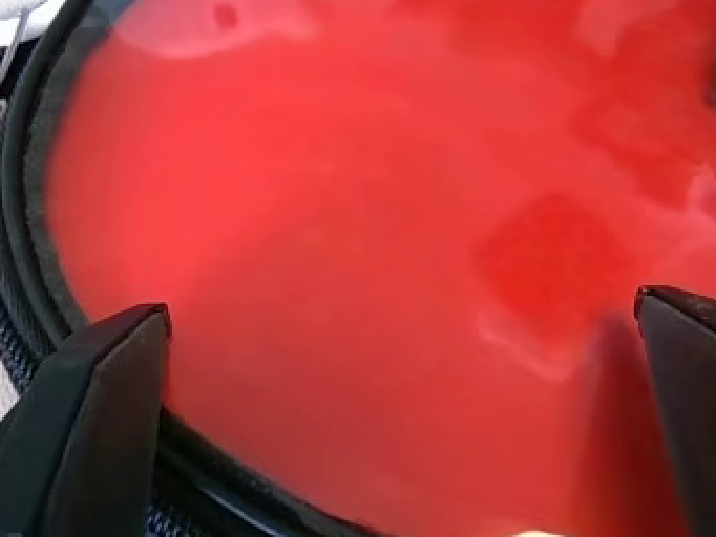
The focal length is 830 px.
1. I want to know how far the spot at pixel [647, 40] is from the camera.
about 18.1 cm
2. What distance is there between the spot at pixel [647, 40] and the spot at pixel [303, 250]?
about 9.2 cm
3. How far does the spot at pixel [469, 527] lie from the point of view of this shot?
about 11.8 cm
4. What distance separates the spot at pixel [278, 149] from the camera?
about 15.8 cm
5. Guess how far the spot at pixel [378, 277] is from the lens.
about 14.2 cm
6. If I'm looking through this camera, how far away is the spot at pixel [276, 160]?
about 15.7 cm
7. The spot at pixel [303, 250] — depth?
about 14.5 cm
8. distance from camera to the spot at pixel [418, 456]?
about 12.4 cm
